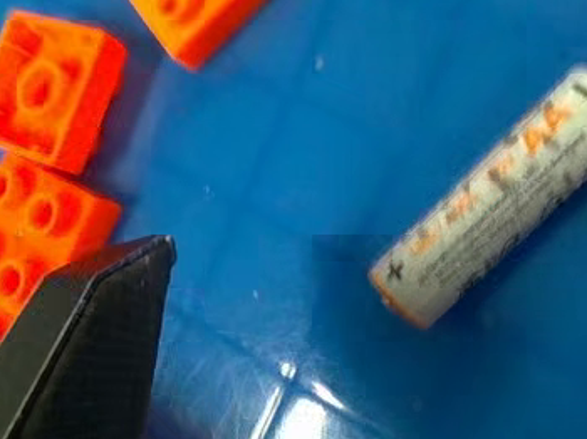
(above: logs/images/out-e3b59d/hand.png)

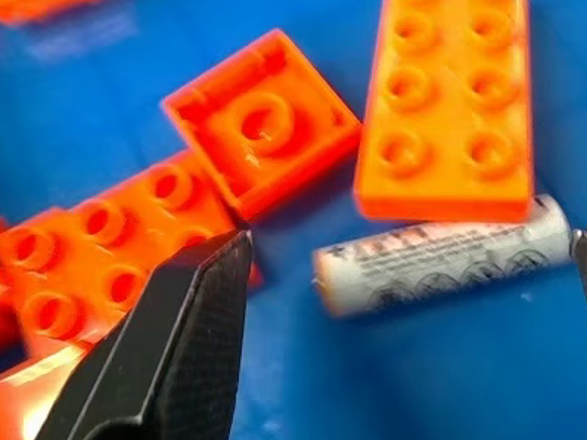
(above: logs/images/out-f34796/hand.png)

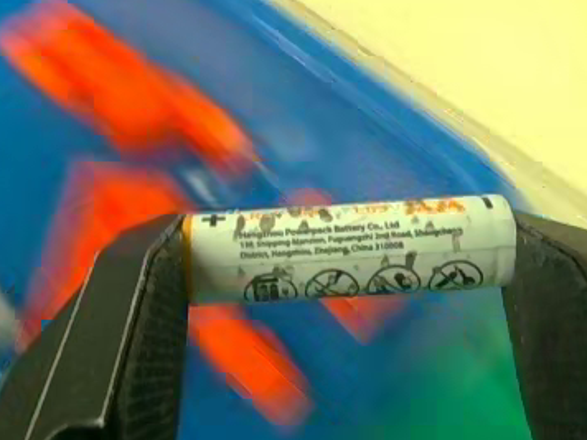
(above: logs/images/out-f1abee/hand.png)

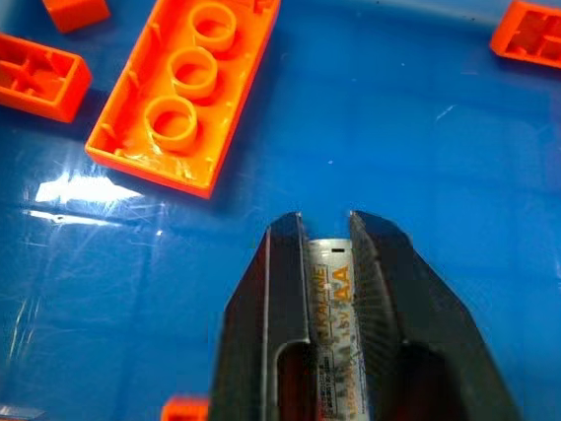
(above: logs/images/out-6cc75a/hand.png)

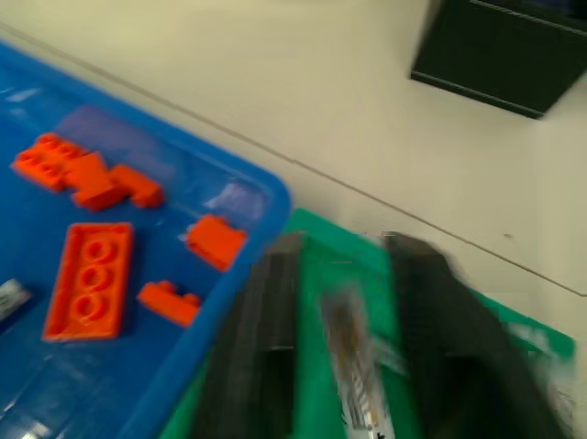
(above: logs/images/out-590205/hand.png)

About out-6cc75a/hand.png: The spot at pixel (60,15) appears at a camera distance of 11.1 centimetres.
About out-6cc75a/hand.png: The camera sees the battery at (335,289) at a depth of 9.3 centimetres.
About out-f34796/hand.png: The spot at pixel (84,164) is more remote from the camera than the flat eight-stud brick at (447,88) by 2.3 centimetres.
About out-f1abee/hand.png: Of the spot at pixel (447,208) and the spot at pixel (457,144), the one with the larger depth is the spot at pixel (457,144).
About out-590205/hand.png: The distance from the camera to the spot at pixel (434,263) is 7.6 centimetres.
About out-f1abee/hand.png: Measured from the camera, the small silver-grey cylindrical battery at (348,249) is 9.5 centimetres away.
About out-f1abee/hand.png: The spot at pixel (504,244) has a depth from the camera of 9.3 centimetres.
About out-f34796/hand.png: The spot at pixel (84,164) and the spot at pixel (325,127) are 5.9 centimetres apart.
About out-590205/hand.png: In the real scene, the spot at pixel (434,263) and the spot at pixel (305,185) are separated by 17.5 centimetres, point to point.
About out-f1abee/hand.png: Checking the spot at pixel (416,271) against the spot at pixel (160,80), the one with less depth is the spot at pixel (416,271).
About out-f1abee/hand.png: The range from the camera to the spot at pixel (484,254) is 9.3 centimetres.
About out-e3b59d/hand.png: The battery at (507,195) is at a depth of 10.7 centimetres.
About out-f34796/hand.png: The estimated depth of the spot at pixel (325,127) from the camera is 12.0 centimetres.
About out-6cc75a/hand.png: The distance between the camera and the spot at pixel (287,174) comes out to 11.5 centimetres.
